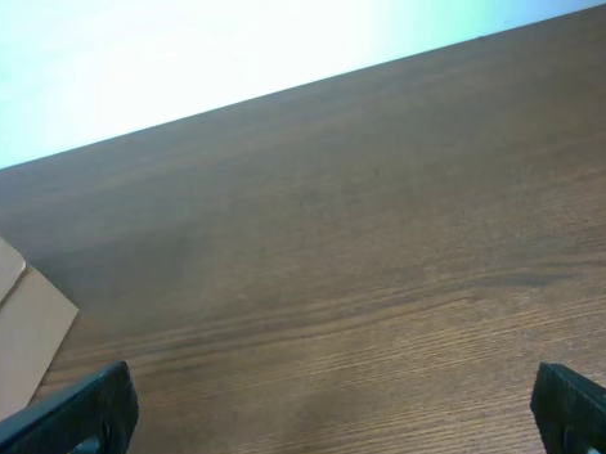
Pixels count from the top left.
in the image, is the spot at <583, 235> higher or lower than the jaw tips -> higher
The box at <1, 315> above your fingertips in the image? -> yes
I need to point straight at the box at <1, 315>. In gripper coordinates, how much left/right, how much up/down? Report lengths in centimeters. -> left 22.6 cm / down 9.7 cm
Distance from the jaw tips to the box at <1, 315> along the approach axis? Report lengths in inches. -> 6.1 in
